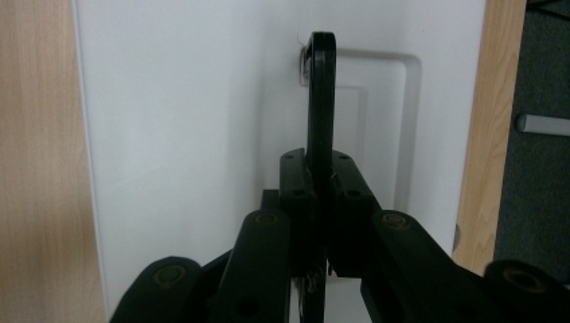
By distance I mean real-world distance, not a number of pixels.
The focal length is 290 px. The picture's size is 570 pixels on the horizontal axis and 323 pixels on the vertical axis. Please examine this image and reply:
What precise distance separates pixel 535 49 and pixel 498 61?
1088mm

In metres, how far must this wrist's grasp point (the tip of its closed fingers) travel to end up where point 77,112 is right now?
0.230

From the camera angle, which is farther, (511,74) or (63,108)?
(511,74)

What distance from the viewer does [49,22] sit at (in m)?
0.230

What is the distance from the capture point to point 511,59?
35.8cm

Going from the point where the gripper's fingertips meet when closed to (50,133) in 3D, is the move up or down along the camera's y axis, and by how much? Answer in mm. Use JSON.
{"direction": "up", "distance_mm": 29}

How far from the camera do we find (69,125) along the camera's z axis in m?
0.243

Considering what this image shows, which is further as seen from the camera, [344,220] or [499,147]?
[499,147]

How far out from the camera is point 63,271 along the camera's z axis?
25.7cm

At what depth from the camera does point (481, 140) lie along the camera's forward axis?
0.363 meters

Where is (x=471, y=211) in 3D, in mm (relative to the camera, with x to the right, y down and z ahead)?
(241, 66, 375)

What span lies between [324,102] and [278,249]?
0.156 feet

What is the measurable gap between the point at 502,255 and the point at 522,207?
215mm

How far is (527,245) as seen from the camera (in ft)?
4.112

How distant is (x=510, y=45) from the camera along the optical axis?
0.354 m

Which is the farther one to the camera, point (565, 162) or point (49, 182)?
point (565, 162)

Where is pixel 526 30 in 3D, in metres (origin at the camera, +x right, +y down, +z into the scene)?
(0.911, -0.492, 1.094)

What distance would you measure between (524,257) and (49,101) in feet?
5.477

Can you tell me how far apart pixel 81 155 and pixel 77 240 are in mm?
76

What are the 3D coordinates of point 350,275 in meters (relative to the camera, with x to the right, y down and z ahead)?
(0.019, 0.032, 0.083)

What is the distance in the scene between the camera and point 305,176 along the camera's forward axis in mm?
91

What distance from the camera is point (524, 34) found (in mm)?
1096

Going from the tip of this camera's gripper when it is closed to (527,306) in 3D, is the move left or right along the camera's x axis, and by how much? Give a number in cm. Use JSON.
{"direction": "right", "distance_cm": 3.5}

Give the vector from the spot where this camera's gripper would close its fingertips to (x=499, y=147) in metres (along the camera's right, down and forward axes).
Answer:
(0.267, -0.024, 0.260)

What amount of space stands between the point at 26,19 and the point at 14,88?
54mm

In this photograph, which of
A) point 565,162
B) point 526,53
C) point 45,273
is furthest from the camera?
point 565,162

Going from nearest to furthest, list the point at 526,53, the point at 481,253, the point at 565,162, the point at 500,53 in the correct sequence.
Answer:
the point at 500,53 < the point at 481,253 < the point at 526,53 < the point at 565,162
